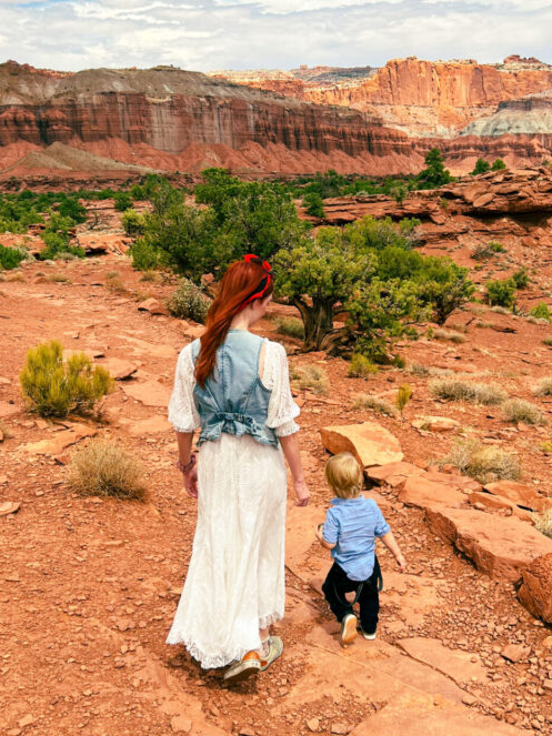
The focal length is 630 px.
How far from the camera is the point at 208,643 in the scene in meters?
3.10

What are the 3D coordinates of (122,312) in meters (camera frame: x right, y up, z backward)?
(-3.44, 1.26, -14.37)

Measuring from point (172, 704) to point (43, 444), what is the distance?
3.55 m

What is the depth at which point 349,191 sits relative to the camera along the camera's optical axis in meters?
60.7

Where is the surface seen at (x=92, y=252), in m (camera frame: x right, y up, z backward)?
(-7.39, 4.68, -25.84)

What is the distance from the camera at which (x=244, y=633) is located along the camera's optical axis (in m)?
3.06

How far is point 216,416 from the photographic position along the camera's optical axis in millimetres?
2946

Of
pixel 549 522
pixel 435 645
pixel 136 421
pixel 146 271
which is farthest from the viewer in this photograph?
pixel 146 271

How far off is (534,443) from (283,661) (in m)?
5.41

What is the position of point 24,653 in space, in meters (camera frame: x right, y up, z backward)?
(-1.26, -1.43, -3.23)

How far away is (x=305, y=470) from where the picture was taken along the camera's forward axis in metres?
6.32

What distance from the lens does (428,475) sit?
5893mm

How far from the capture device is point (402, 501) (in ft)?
17.9

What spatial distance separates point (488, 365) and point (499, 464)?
7.98 metres

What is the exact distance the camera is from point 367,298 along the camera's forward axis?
11.5m

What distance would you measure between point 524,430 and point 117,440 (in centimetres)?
527

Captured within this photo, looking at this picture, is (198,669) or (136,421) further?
(136,421)

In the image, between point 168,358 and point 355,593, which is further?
point 168,358

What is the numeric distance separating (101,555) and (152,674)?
130 cm

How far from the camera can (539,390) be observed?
36.7ft

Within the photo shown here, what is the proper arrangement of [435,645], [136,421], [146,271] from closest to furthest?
[435,645], [136,421], [146,271]

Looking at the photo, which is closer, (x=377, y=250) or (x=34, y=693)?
(x=34, y=693)

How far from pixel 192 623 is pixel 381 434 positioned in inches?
150
